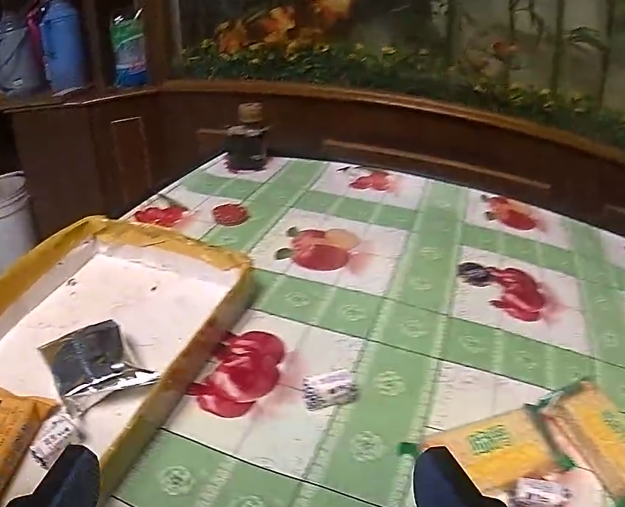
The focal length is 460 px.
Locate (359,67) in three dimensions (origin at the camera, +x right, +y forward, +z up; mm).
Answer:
(149, 1272, 552)

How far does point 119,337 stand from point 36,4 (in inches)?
81.83

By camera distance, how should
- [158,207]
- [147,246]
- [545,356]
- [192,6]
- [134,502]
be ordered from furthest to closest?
1. [192,6]
2. [158,207]
3. [147,246]
4. [545,356]
5. [134,502]

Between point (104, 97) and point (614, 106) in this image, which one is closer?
point (614, 106)

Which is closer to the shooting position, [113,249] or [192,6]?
[113,249]

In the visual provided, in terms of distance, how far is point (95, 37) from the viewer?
1.349 m

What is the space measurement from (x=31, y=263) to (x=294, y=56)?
1135mm

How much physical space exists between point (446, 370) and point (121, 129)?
4.623 ft

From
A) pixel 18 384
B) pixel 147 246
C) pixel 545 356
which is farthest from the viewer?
pixel 147 246

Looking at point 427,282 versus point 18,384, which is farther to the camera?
point 427,282

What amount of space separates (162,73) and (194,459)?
4.657 feet

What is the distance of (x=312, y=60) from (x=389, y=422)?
1.221m

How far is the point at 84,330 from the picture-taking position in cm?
31.3

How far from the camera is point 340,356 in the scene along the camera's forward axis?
0.338m

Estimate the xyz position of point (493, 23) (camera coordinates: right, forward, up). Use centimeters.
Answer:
(52.3, 111.2, 66.7)

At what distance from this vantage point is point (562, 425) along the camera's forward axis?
0.918ft

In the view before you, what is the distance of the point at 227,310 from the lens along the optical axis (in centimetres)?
33.9

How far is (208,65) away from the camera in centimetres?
137.4

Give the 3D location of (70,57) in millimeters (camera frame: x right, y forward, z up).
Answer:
(-836, 1384, 752)

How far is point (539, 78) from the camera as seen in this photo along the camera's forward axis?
113.7 centimetres

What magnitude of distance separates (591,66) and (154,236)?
129.9 centimetres

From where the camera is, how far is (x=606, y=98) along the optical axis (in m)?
1.094

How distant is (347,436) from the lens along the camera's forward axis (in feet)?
0.901
